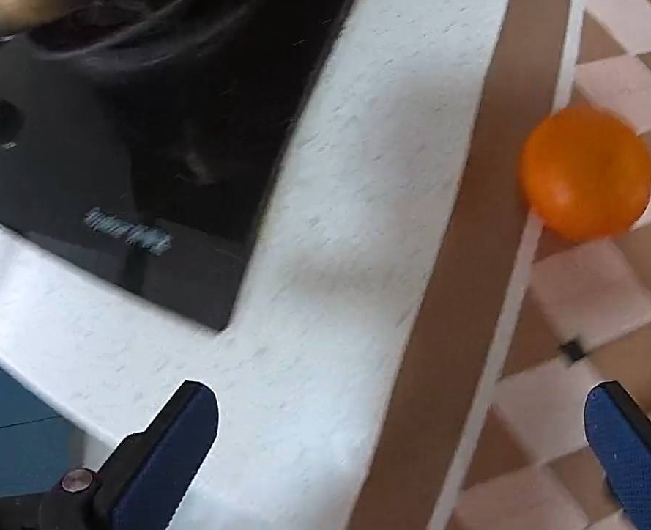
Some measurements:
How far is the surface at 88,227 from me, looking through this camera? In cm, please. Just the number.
26.4
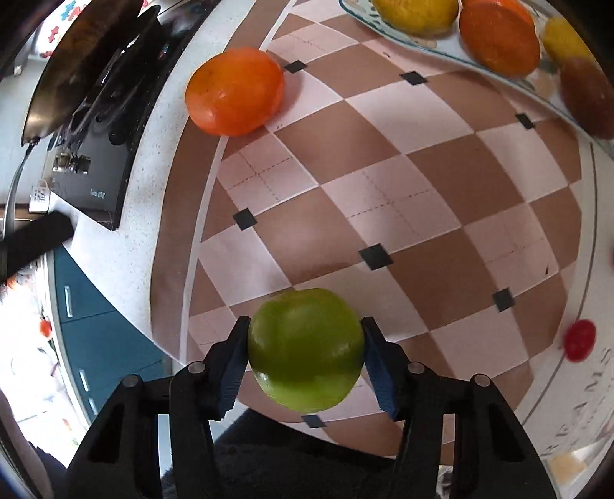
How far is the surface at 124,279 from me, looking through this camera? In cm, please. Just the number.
20.6
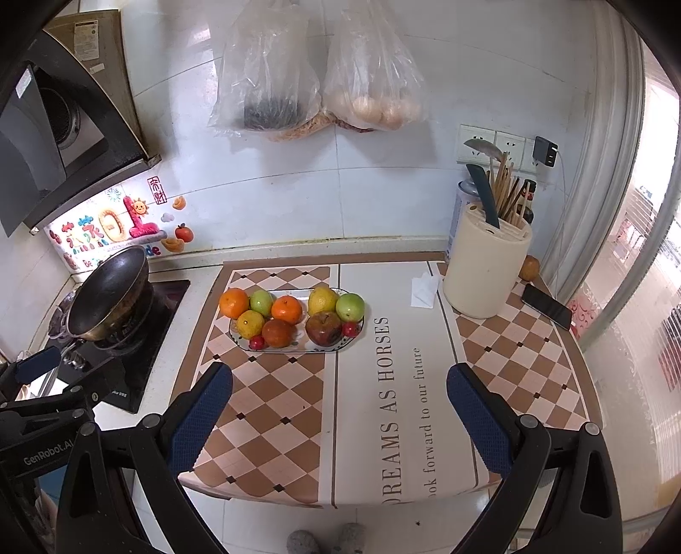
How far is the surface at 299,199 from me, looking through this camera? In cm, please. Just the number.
58.7
